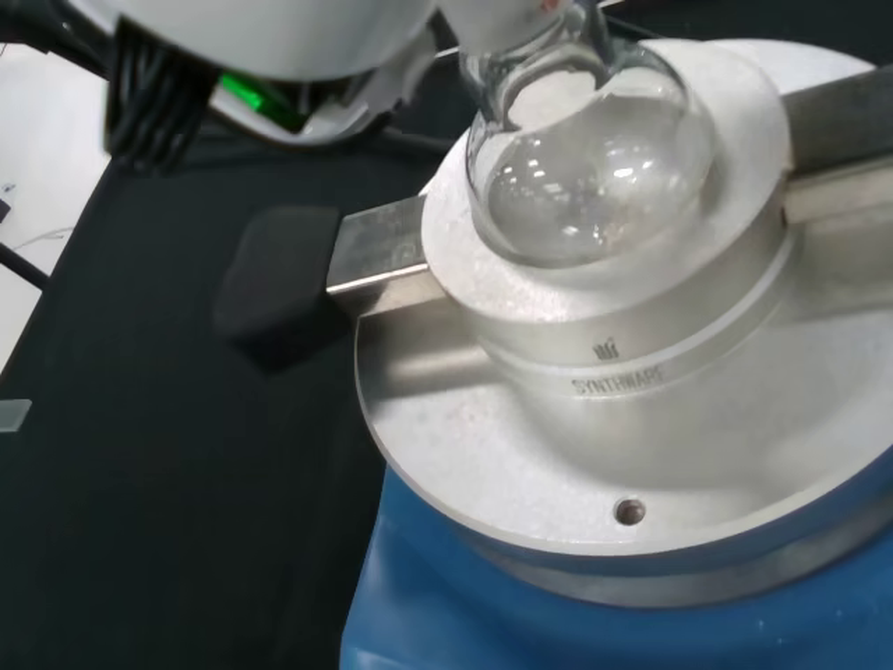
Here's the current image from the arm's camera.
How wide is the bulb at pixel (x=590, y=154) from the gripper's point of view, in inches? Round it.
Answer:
roughly 2 inches
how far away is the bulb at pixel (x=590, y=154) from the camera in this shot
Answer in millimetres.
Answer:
roughly 159 millimetres
